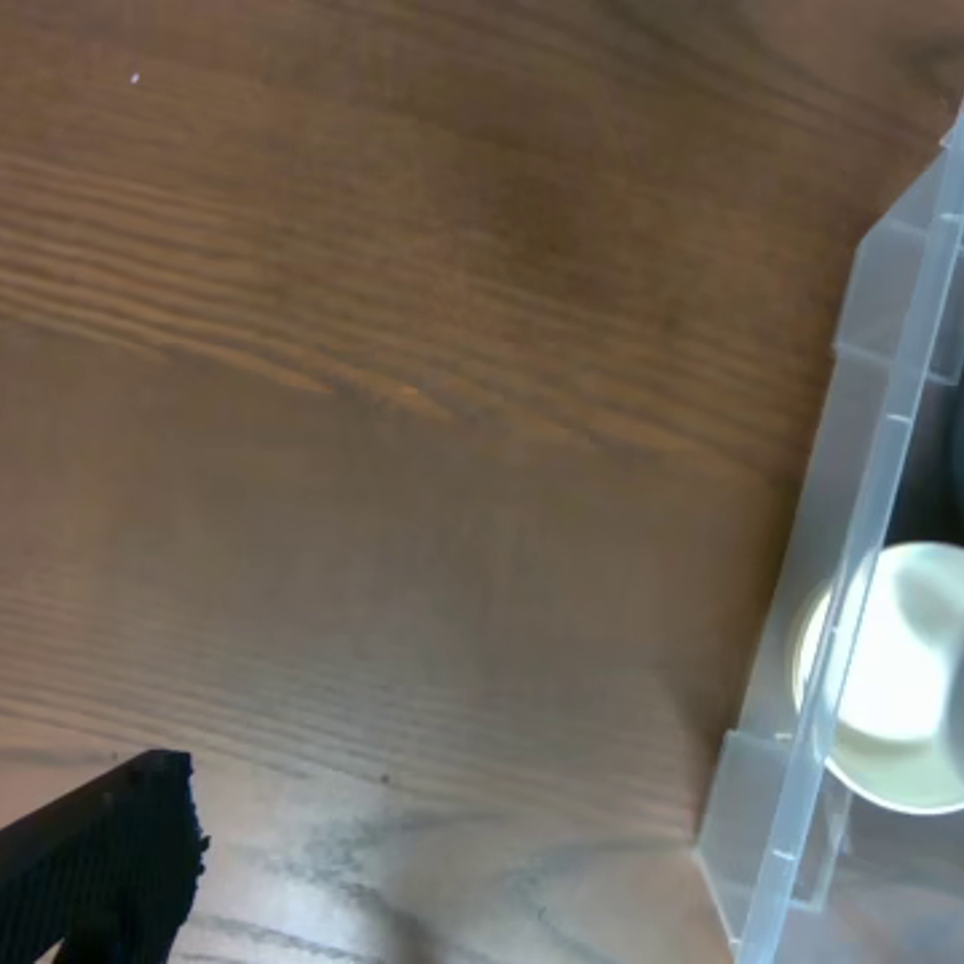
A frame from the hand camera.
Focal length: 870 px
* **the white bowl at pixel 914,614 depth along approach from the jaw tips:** 28.3 centimeters
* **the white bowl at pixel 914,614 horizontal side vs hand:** Right
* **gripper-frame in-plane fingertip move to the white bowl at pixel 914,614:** 15.8 centimeters to the right, then 17.2 centimeters down
